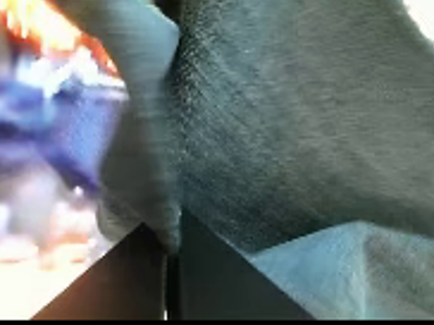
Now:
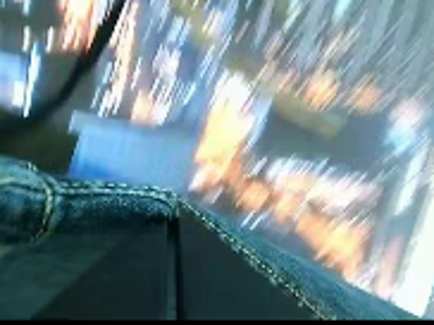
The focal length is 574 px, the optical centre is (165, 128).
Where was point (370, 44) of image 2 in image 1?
out of view
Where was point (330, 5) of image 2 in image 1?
out of view
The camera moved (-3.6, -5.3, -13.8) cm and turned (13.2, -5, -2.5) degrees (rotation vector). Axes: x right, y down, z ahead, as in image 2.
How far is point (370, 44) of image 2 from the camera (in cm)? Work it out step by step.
Same point in image 1: out of view, so can't triangulate
Depth by eye: about 39.9 cm
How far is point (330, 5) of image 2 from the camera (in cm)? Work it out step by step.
Same point in image 1: out of view, so can't triangulate
Depth by eye: about 38.9 cm
